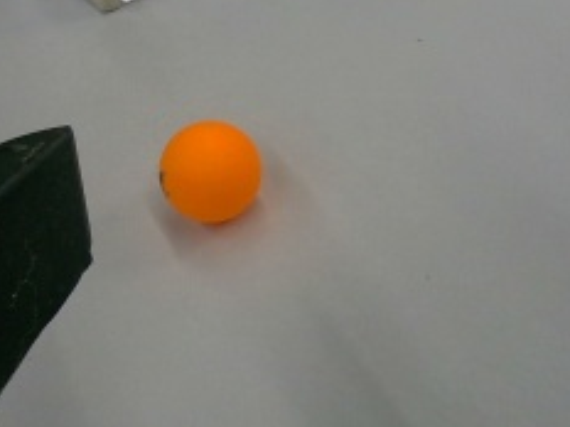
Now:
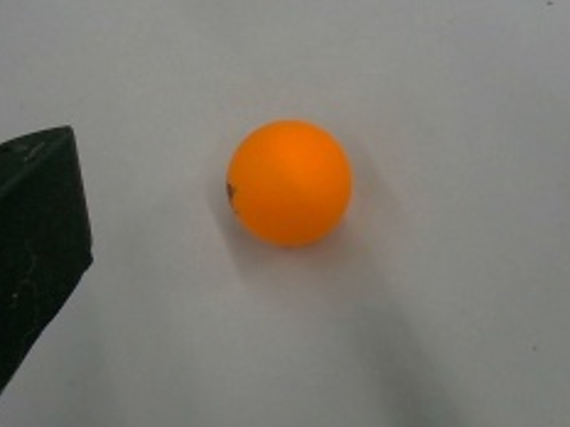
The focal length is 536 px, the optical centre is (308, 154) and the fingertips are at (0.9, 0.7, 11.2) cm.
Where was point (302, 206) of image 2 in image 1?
[220, 179]
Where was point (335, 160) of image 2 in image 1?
[248, 149]
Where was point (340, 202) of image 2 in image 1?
[253, 181]
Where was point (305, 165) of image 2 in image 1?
[223, 151]
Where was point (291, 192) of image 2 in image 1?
[210, 168]
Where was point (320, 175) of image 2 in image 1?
[236, 158]
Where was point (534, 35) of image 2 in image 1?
[410, 63]
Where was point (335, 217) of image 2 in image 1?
[250, 194]
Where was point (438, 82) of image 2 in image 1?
[335, 103]
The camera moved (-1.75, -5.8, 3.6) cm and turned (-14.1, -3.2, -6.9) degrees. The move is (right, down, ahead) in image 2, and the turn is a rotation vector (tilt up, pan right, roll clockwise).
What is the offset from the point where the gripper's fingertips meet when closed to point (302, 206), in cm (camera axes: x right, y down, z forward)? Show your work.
Match in image 1: (220, 179)
Lens distortion: small
Without the rotation = (220, 179) rotated by (14.1, 3.2, 6.9) degrees = (255, 37)
Parallax in y = 37 - 206 = -169 px
Pixels from centre = 37 - 154 = -117 px
Depth = (focal length · move down - pixels from centre · move ahead) / parallax = (536 · (-5.8) - (-117) · 3.6) / (-169) = (-3108.8 - (-421.2)) / (-169) = -2687.6 / (-169) = 15.9 cm
Right of the camera = (x - centre x) · depth / focal length = (302 - 308) · 15.9 / 536 = -0.2 cm
Down from the camera = (y - centre y) · depth / focal length = (206 - 154) · 15.9 / 536 = 1.5 cm
From the fingertips = (right, down, depth) - fingertips = (-0.2, 1.5, 15.9) - (0.9, 0.7, 11.2) = (-1.1, 0.8, 4.7) cm
Between the fingers? no
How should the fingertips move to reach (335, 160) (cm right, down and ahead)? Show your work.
Match in image 1: (248, 149)
Lens distortion: small
Without the rotation = (248, 149) rotated by (14.1, 3.2, 6.9) degrees = (286, 9)
Parallax in y = 9 - 160 = -151 px
Pixels from centre = 9 - 154 = -145 px
Depth = (focal length · move down - pixels from centre · move ahead) / parallax = (536 · (-5.8) - (-145) · 3.6) / (-151) = (-3108.8 - (-522)) / (-151) = -2586.8 / (-151) = 17.1 cm
Right of the camera = (x - centre x) · depth / focal length = (335 - 308) · 17.1 / 536 = 0.9 cm
Down from the camera = (y - centre y) · depth / focal length = (160 - 154) · 17.1 / 536 = 0.2 cm
From the fingertips = (right, down, depth) - fingertips = (0.9, 0.2, 17.1) - (0.9, 0.7, 11.2) = (0.0, -0.5, 5.9) cm
Between the fingers? no
